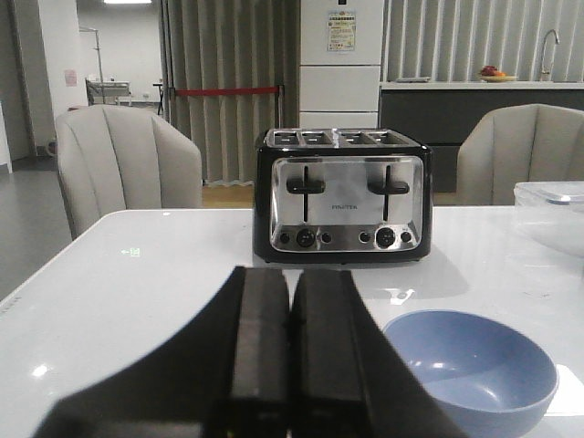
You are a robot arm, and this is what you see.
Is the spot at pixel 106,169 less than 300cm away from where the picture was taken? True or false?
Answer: True.
